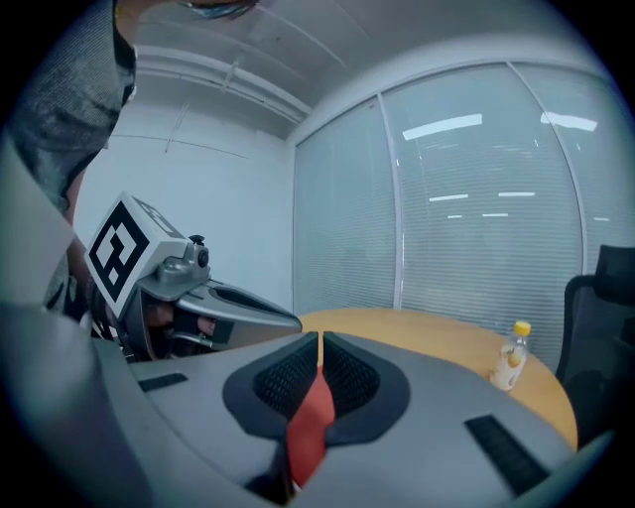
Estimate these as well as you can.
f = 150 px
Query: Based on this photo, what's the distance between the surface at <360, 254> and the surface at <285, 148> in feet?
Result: ~5.6 ft.
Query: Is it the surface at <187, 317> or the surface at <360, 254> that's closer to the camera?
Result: The surface at <187, 317>.
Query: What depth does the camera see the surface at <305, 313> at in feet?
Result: ~4.7 ft.
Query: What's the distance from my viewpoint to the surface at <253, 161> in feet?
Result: ~4.7 ft.
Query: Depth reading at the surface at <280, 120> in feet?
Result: ~5.4 ft.
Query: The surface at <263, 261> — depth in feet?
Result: ~4.9 ft.
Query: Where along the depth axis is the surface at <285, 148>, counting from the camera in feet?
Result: ~5.5 ft.
